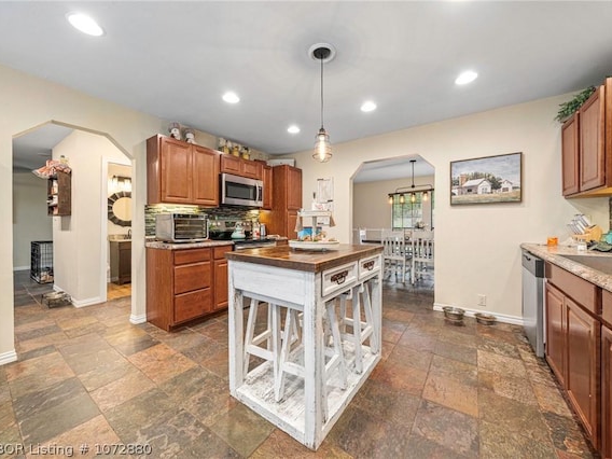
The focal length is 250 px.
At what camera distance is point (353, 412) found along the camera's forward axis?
5.11ft

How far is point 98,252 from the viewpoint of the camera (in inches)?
149

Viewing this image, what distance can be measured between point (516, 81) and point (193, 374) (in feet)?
12.4

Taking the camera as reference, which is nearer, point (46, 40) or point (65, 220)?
point (46, 40)

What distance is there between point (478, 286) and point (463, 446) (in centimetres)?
223

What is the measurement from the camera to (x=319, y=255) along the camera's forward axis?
1514 millimetres

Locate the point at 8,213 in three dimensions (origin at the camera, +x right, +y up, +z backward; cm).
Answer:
(-252, 13, -215)

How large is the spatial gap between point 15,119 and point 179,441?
9.33 feet

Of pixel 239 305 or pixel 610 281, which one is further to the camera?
pixel 239 305

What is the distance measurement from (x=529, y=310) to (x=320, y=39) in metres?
2.87

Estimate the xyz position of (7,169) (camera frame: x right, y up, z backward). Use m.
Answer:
(-2.49, 0.50, -2.11)

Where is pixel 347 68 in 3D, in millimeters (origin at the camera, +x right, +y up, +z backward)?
(352, 1363, -2155)

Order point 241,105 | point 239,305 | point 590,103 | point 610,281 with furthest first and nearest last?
point 241,105
point 590,103
point 239,305
point 610,281

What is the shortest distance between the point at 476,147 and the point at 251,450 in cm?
360

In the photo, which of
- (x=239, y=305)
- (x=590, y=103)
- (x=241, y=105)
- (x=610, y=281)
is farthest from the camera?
(x=241, y=105)

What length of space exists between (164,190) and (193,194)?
1.18 ft

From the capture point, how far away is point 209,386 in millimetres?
1815

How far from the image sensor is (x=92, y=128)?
8.60ft

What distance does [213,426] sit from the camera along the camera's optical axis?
4.76ft

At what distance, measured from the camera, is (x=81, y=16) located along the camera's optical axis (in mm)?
1603

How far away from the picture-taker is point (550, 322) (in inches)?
73.4

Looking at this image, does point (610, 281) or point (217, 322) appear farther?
point (217, 322)

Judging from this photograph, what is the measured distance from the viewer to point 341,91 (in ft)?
8.35
